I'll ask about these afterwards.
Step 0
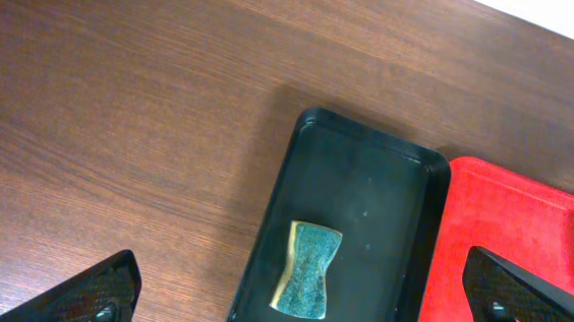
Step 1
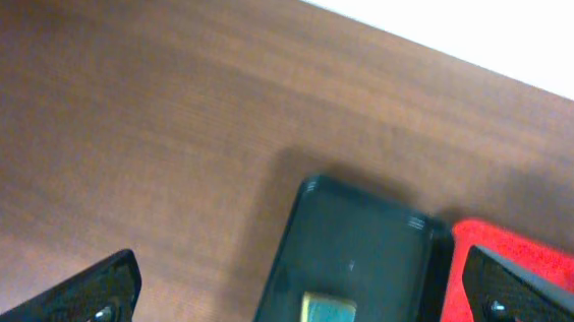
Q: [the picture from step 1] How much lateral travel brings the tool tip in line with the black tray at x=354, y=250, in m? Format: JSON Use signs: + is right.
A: {"right_m": 0.059}
